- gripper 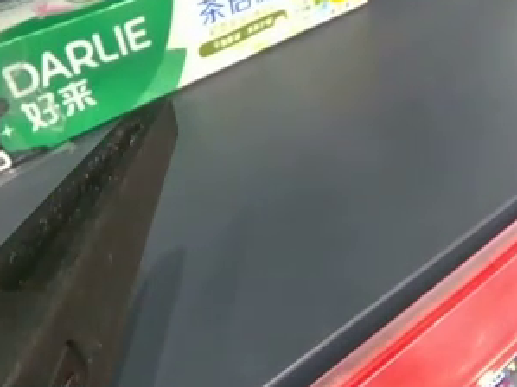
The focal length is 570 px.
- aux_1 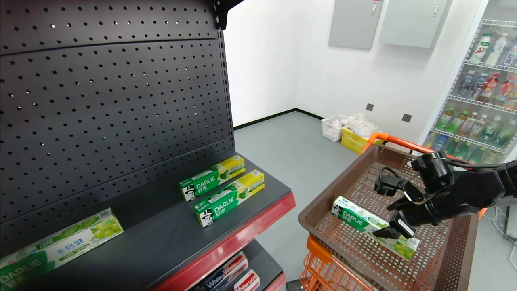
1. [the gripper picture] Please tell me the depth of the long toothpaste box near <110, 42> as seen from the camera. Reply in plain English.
The estimated depth of the long toothpaste box near <110, 42> from the camera is 24.4 centimetres.
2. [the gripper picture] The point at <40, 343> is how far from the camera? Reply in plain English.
Seen from the camera, the point at <40, 343> lies at a depth of 7.8 centimetres.
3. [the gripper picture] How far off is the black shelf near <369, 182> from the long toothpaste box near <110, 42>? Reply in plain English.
The straight-line distance between the long toothpaste box near <110, 42> and the black shelf near <369, 182> is 12.2 centimetres.
